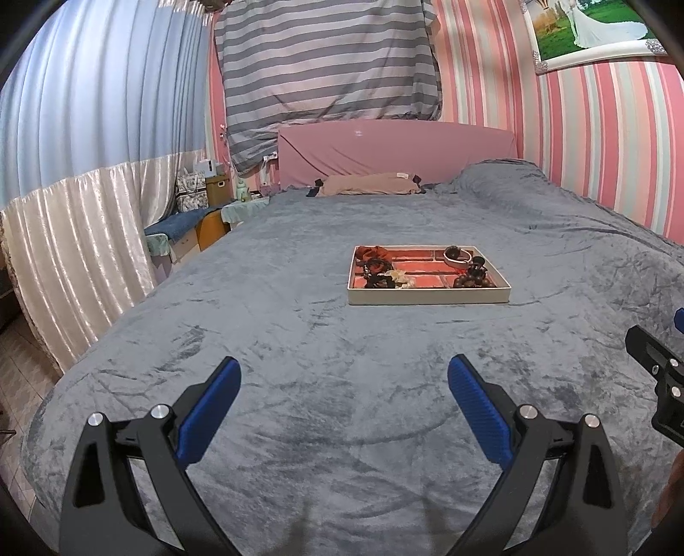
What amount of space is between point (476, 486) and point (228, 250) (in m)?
0.872

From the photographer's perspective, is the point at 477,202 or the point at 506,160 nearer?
the point at 477,202

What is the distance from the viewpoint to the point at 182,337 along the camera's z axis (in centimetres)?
41.1

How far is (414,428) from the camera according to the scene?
251 mm

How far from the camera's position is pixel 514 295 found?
0.483 metres

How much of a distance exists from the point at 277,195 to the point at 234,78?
1.197 metres

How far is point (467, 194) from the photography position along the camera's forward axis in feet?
4.839

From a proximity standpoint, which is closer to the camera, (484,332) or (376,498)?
(376,498)

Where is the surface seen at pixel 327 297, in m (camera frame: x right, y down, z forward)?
(-0.032, 0.034, 0.524)

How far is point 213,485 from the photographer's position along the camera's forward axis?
0.610 feet

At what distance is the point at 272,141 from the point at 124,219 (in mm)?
1309

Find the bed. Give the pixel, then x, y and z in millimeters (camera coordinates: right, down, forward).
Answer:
[299, 342], at (-69, 98, 404)

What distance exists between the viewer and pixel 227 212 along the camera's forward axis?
1885 millimetres

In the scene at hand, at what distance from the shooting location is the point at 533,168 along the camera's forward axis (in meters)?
1.409

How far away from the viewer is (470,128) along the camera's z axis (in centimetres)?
168.8

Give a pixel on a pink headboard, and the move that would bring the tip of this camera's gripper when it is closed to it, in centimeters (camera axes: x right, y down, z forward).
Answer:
(393, 153), offset (38.3, -100.1, 169.1)

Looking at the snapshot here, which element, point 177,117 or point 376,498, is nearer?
point 376,498

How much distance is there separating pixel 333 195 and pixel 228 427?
4.999ft

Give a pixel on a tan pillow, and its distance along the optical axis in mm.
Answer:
(368, 184), 1739 mm

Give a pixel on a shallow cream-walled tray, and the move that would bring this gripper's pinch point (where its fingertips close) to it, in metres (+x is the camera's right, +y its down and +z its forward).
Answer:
(428, 295), offset (0.156, -0.007, 0.340)

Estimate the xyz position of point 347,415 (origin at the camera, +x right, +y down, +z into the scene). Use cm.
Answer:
(0.5, 15.7, 27.8)
